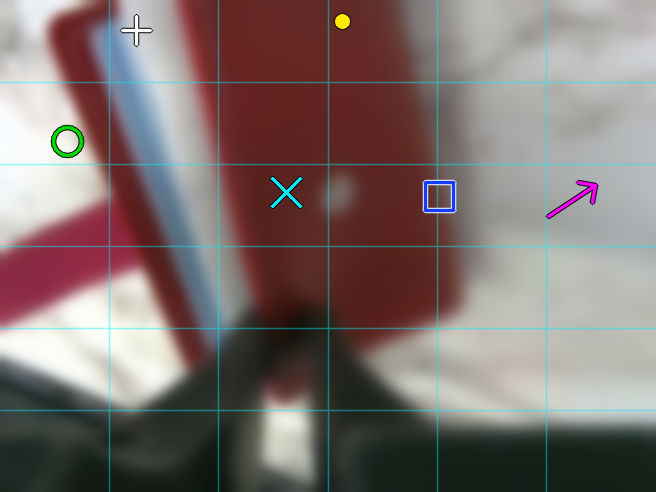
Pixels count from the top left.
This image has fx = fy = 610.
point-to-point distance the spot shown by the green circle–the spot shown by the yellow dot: 0.152 m
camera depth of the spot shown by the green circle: 0.239 m
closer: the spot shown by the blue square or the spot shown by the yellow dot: the spot shown by the yellow dot
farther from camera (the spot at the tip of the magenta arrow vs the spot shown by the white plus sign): the spot at the tip of the magenta arrow
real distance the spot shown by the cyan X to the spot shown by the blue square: 0.046 m
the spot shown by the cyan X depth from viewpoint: 0.132 m
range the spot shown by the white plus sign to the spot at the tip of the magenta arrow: 0.115 m
